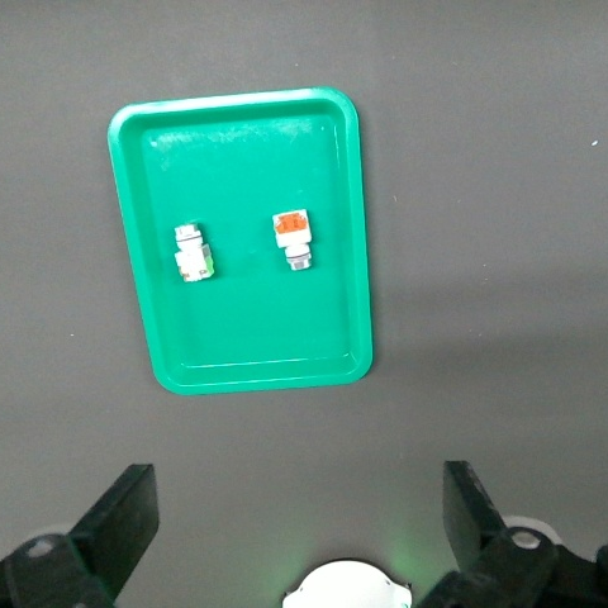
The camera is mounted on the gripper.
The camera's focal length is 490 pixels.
Side to side, the width of the green tray is about 26.2cm.
